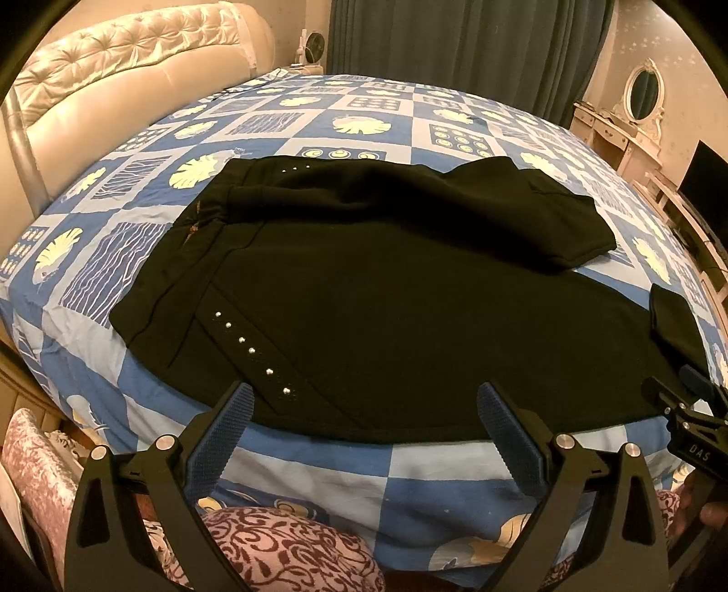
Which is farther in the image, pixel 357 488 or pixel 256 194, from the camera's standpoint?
pixel 256 194

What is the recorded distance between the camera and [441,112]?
641 millimetres

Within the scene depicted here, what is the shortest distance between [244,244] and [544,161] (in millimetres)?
690

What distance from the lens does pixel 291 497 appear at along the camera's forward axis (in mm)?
129

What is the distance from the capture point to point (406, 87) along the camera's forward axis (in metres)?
0.93

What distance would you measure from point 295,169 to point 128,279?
9.44 inches

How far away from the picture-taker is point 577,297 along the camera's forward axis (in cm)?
23.0

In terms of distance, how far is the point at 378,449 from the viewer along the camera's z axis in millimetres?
147

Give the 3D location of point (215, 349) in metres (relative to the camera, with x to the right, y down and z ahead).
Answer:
(-0.104, 0.031, 0.174)

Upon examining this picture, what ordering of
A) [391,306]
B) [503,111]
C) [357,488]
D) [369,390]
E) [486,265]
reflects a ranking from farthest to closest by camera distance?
1. [503,111]
2. [486,265]
3. [391,306]
4. [369,390]
5. [357,488]

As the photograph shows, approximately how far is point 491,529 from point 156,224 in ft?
1.44

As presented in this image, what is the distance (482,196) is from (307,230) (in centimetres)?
17.8

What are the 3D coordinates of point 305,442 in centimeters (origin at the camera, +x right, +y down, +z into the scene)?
(-3.4, 8.0, 14.7)

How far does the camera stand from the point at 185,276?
21.0 centimetres

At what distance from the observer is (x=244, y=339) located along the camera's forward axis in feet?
0.59

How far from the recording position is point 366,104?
24.83 inches

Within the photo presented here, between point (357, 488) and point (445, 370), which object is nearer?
point (357, 488)
